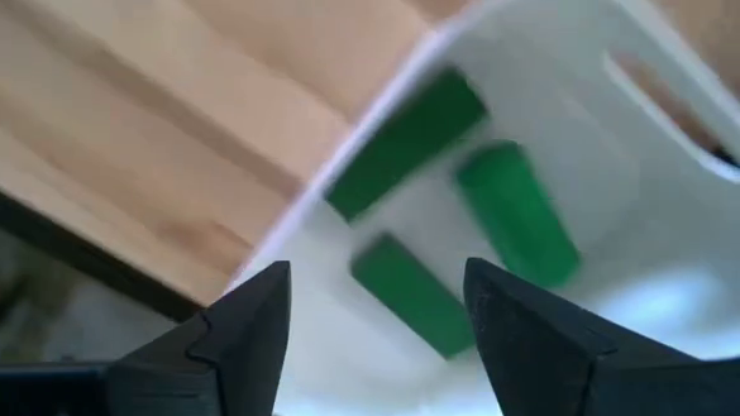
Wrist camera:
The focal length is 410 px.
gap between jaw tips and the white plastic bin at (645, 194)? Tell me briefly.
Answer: Roughly 5.6in.
